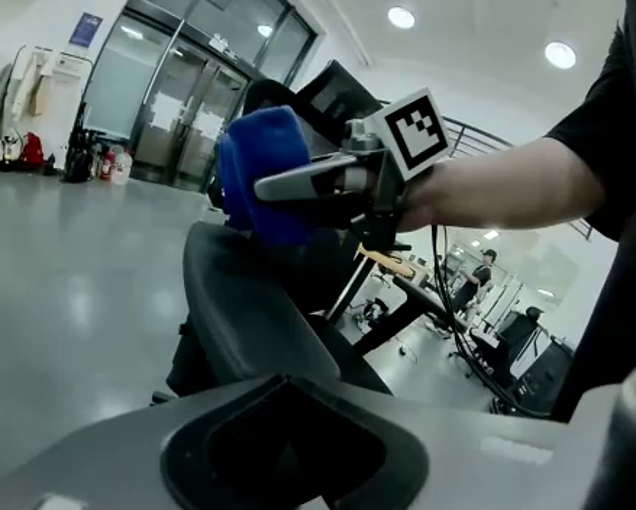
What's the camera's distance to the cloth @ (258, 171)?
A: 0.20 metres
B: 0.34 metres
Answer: A
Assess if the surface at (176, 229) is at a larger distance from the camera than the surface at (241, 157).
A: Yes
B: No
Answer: A
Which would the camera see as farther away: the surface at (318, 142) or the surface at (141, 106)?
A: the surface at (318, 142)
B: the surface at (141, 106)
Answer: B
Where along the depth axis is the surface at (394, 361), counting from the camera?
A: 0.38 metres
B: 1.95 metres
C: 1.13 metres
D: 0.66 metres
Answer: B
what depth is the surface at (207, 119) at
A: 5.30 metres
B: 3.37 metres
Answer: B
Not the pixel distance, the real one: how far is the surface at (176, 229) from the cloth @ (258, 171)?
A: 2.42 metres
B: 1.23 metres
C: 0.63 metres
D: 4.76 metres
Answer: A
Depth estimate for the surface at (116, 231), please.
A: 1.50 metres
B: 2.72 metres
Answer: A
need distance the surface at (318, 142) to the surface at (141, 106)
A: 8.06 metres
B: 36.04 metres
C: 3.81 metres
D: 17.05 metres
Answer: C
